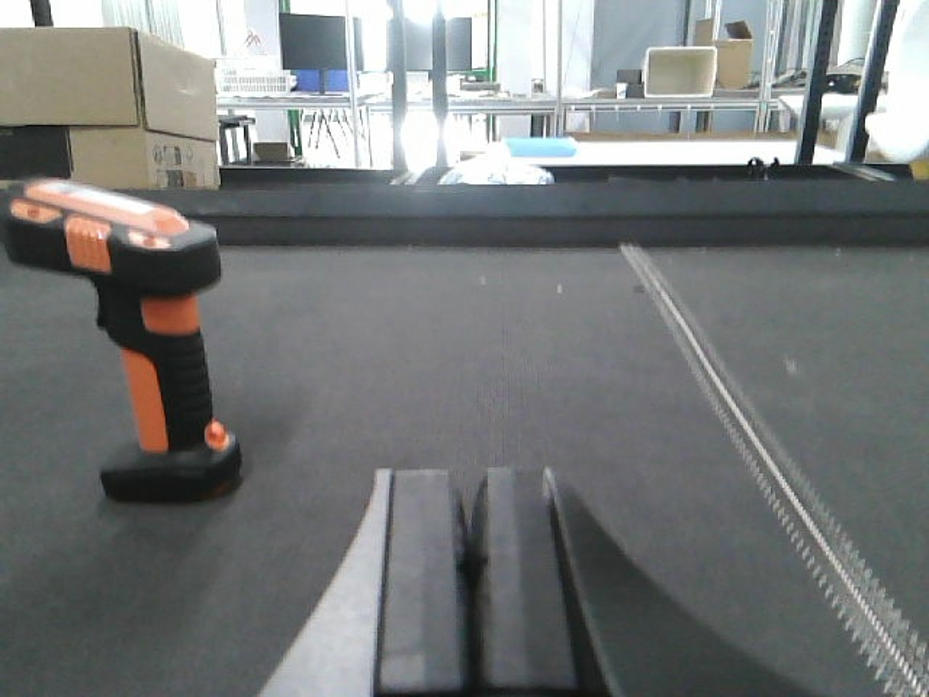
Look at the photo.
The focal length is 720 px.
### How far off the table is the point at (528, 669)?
Approximately 7.1in

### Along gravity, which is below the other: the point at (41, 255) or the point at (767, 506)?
The point at (767, 506)

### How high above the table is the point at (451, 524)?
Approximately 7.1in

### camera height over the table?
Approximately 9.5in

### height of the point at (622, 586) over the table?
Approximately 7.2in

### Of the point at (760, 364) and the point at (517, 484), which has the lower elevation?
The point at (760, 364)

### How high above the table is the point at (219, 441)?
Approximately 1.3in

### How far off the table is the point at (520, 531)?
Approximately 7.1in

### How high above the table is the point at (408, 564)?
Approximately 7.2in

